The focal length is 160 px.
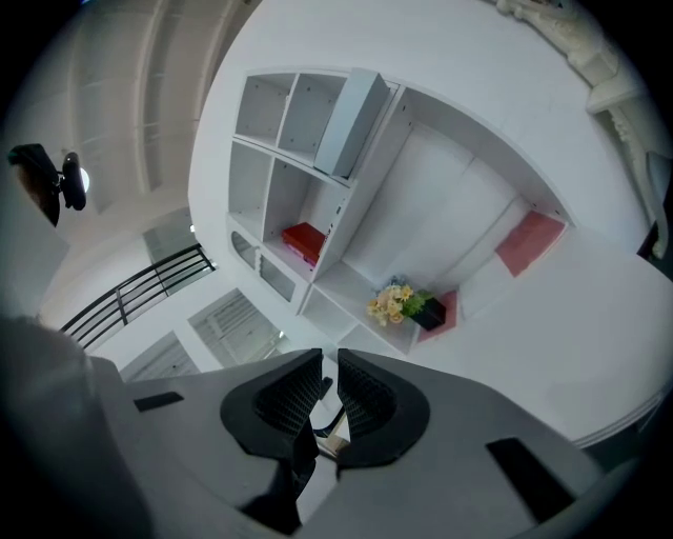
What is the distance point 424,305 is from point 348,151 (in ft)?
1.823

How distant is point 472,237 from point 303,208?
2.695ft

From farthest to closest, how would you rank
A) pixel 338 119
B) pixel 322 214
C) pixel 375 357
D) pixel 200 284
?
1. pixel 200 284
2. pixel 322 214
3. pixel 338 119
4. pixel 375 357

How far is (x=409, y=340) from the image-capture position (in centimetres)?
65.3

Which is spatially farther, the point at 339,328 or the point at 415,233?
the point at 339,328

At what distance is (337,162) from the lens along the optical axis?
0.322 meters

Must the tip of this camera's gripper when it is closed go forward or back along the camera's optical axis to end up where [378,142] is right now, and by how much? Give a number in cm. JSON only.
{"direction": "forward", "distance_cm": 22.5}

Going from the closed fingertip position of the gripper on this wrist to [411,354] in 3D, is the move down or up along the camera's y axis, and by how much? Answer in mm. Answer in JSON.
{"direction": "down", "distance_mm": 309}

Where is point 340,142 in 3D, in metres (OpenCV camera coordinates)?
(0.012, -0.273, 0.294)

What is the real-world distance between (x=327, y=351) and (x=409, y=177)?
61.69 inches

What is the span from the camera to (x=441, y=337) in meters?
0.489

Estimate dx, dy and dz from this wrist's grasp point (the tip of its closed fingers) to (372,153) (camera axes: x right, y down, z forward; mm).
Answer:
(105, -348, 244)

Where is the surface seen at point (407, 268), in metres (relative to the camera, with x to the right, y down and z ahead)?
(0.338, 0.005, 0.699)

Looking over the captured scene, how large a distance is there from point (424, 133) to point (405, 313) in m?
0.631

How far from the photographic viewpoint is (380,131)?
31.1 cm

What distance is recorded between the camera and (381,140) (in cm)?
33.4

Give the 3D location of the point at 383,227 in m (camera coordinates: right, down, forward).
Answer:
(0.215, -0.177, 0.676)

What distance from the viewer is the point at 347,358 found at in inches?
3.48

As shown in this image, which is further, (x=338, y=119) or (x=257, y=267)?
(x=257, y=267)

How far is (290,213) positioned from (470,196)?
804 mm

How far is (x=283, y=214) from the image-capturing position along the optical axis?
756 mm

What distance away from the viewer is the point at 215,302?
1.880 meters

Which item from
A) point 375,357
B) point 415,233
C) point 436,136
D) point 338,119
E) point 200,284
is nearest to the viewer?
point 375,357

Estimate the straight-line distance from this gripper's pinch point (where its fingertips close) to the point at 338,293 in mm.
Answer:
604

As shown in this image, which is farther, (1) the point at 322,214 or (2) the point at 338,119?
(1) the point at 322,214

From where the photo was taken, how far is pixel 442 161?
0.438 m

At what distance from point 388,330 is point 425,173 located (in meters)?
0.655
